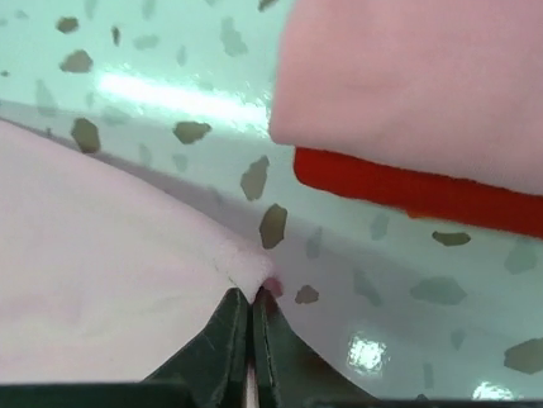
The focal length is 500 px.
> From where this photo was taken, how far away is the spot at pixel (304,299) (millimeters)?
219 millimeters
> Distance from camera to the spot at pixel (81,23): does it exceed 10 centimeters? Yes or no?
yes
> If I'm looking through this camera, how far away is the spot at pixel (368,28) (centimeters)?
13.2 centimeters
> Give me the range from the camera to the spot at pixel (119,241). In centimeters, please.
24.5 centimeters
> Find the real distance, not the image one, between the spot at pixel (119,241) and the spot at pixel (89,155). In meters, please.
0.049 meters
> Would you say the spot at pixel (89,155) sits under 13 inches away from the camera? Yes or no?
yes
